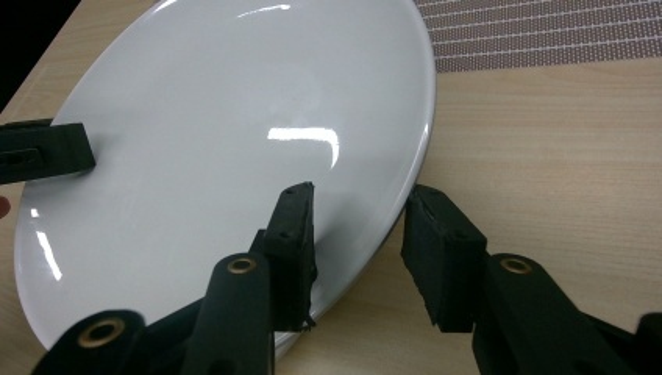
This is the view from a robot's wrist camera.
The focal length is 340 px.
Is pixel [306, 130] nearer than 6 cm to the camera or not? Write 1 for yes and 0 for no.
0
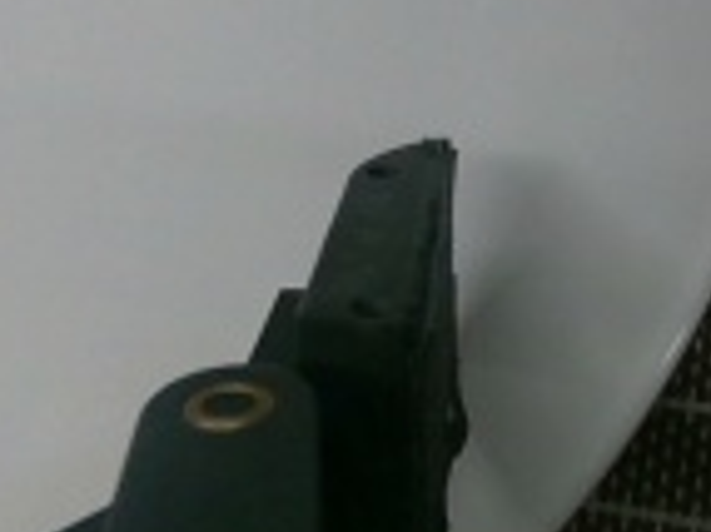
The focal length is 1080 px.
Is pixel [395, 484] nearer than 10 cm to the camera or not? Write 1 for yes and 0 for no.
1
